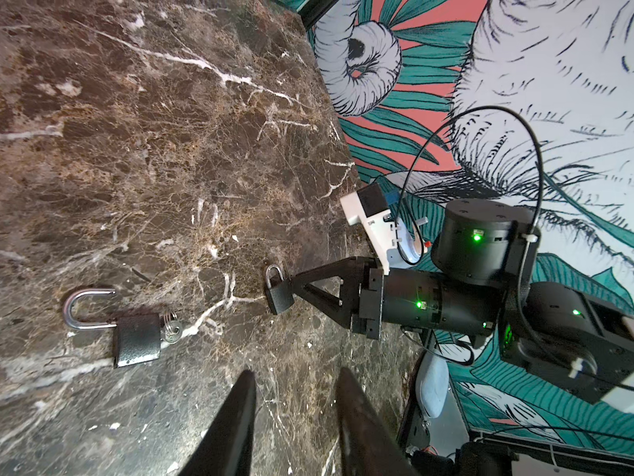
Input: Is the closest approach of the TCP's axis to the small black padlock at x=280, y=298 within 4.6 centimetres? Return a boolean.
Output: false
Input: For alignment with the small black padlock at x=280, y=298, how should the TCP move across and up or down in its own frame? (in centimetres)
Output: left by 1.0 centimetres; down by 11.3 centimetres
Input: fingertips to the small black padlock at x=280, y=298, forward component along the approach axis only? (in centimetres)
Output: 17.6 centimetres
